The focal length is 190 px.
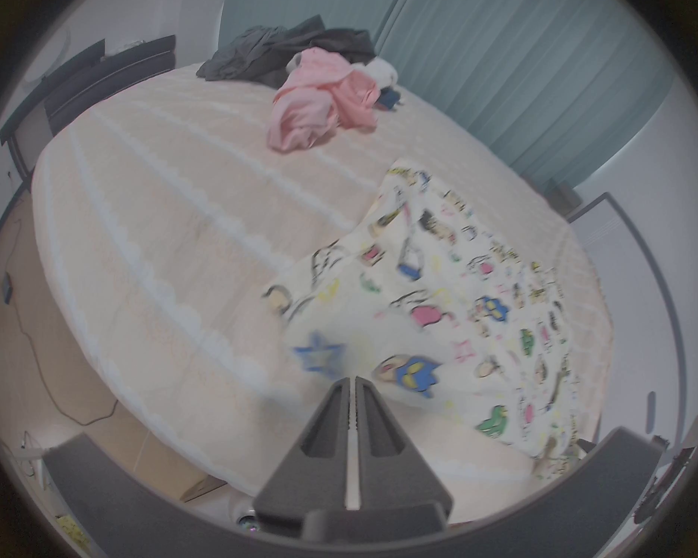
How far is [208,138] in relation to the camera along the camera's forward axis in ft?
0.607

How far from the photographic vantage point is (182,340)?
105mm

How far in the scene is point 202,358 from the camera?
4.18 inches

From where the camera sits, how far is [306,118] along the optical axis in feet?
0.630

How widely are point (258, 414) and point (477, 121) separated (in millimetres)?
1695

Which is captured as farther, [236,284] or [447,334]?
[447,334]

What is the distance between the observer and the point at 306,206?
185 millimetres

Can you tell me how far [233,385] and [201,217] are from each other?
0.143 metres

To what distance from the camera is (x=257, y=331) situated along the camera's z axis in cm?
12.6

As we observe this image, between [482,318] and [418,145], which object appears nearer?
[482,318]

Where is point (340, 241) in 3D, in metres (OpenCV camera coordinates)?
(-0.007, -0.030, 0.154)

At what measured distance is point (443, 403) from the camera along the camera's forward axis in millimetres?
140

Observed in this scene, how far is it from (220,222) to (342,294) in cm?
12.6

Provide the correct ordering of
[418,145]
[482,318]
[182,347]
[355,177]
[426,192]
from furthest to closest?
[418,145]
[426,192]
[355,177]
[482,318]
[182,347]

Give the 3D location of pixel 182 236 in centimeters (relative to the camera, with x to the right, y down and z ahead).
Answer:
(-14.2, -3.7, 13.3)

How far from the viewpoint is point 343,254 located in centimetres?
14.9

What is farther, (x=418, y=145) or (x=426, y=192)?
(x=418, y=145)

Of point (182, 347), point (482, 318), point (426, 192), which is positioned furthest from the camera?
point (426, 192)

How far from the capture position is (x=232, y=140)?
19.4 cm

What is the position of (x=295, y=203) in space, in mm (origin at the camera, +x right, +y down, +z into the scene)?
(-54, -76, 183)

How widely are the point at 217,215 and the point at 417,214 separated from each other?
0.748 ft

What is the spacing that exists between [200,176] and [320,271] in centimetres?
17.4

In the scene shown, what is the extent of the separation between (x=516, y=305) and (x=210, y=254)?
1.287 feet
